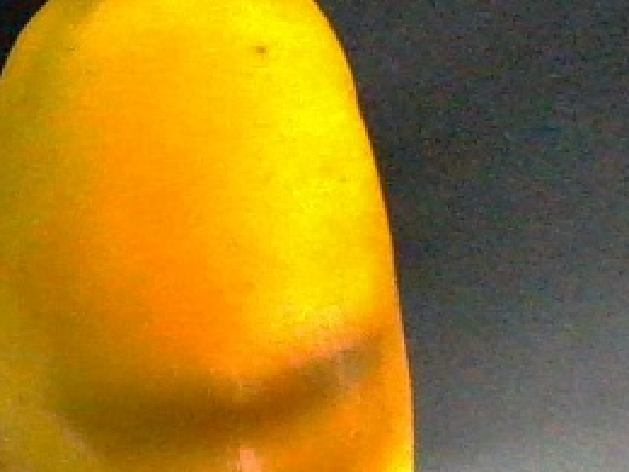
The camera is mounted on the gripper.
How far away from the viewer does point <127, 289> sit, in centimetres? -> Maybe 11.0 cm.
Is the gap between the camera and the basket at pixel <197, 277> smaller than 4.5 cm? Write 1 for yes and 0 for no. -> I'd need a view that shows the basket, and this one doesn't.
